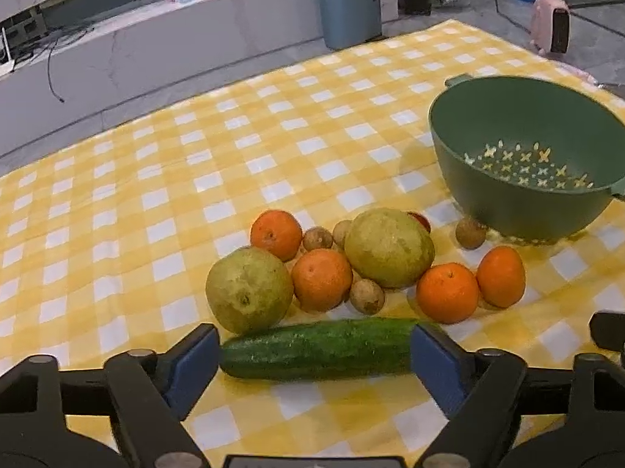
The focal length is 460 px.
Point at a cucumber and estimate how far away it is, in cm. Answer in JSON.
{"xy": [327, 349], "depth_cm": 28.9}
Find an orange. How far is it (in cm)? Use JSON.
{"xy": [446, 288], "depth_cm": 31.3}
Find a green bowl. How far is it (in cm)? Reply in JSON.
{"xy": [534, 158], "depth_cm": 45.8}
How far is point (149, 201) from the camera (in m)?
0.486
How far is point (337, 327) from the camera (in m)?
0.296
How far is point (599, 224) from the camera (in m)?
0.376
